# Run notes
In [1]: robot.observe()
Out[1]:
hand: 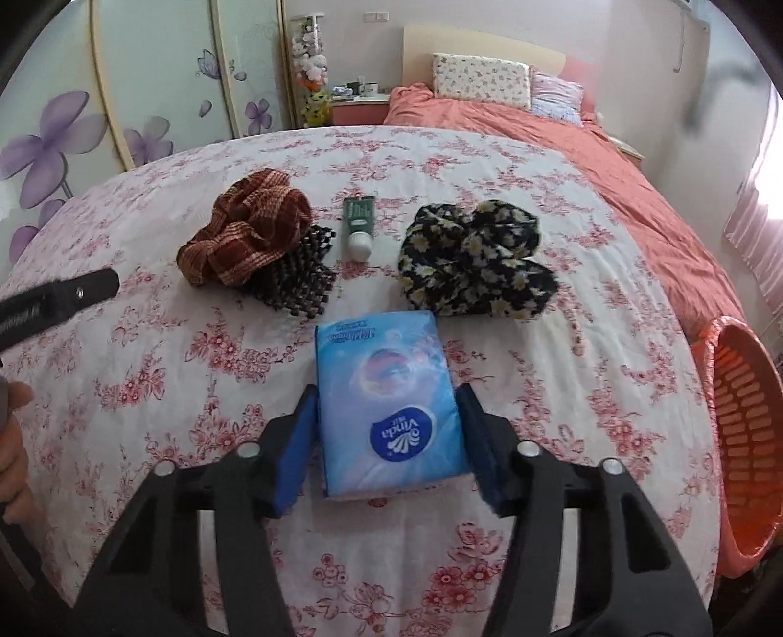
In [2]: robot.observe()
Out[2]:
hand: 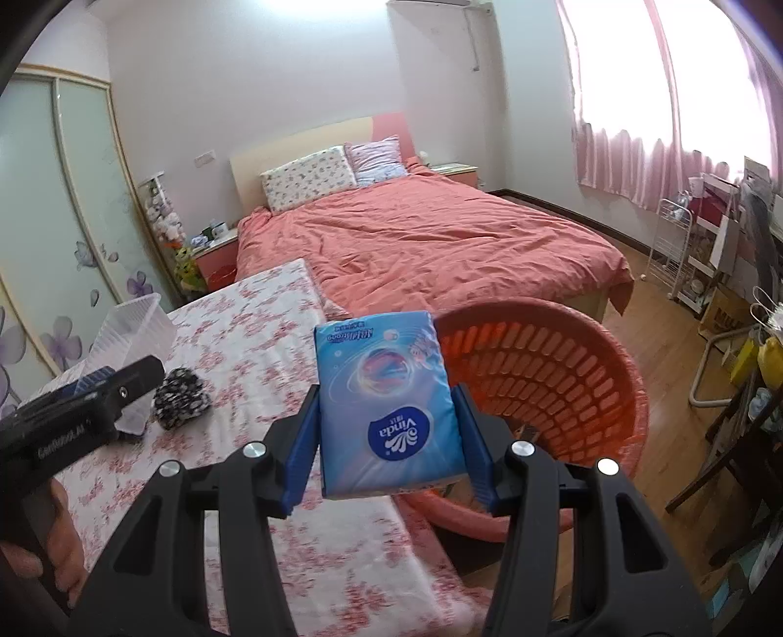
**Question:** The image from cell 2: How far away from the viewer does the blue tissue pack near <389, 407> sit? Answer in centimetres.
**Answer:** 10.2 centimetres.

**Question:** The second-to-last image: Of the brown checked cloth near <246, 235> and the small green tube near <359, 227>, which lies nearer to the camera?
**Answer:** The brown checked cloth.

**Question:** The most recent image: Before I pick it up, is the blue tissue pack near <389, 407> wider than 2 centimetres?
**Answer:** Yes.

